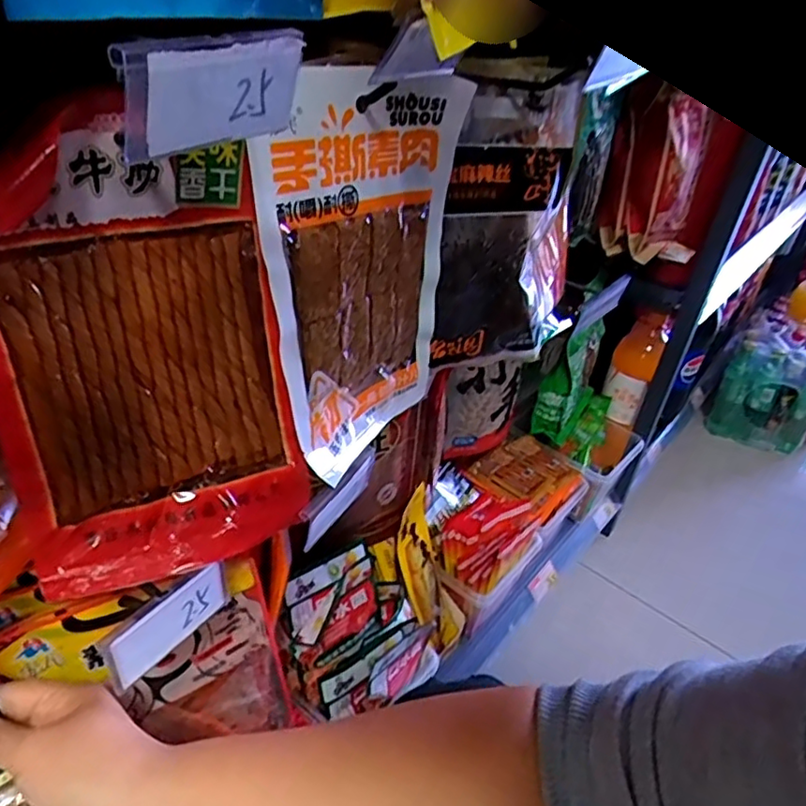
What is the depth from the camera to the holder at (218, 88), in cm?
24.4
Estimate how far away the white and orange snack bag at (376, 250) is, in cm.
42.4
